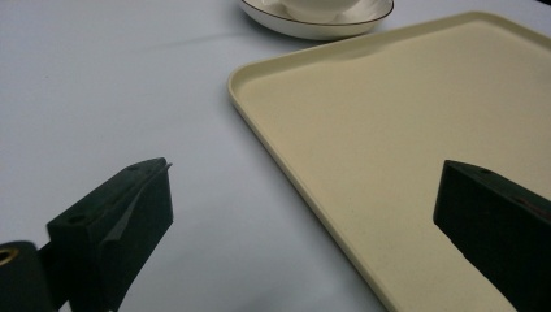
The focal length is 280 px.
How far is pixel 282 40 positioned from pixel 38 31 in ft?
0.765

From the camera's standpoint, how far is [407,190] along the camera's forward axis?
0.180 metres

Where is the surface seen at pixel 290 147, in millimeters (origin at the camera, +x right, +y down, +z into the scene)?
(10, -6, 195)

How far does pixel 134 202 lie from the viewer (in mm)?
69

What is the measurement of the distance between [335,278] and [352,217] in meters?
0.037

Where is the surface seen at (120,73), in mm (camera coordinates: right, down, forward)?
(-131, -70, 236)

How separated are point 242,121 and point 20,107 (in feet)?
0.517

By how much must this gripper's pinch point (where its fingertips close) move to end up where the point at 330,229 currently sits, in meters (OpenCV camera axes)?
(0.020, 0.032, 0.037)

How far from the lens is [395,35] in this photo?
0.306m

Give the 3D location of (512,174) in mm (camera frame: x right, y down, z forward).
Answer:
(168, 13, 198)

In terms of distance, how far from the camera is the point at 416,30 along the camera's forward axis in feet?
1.046

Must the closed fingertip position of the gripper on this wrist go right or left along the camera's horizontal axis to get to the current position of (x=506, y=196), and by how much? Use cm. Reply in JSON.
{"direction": "right", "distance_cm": 4.8}

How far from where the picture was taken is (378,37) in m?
0.295

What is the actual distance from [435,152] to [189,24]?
0.271 metres

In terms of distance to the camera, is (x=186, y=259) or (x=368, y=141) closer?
(x=186, y=259)

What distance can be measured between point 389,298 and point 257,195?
0.086 metres

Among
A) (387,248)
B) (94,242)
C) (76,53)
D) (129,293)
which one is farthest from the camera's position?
(76,53)

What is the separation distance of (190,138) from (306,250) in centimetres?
10.8

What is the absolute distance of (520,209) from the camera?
0.066m

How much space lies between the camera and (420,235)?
160mm

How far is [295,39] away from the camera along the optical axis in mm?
302

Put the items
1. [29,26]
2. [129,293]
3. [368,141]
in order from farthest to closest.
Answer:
[29,26]
[368,141]
[129,293]

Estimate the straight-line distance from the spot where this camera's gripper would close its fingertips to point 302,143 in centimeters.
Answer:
8.7

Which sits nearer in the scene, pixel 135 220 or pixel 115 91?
pixel 135 220

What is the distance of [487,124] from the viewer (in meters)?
0.231

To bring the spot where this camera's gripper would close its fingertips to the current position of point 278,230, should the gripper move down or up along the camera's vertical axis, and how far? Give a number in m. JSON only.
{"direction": "down", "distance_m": 0.034}

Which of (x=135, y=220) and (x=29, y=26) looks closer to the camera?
(x=135, y=220)
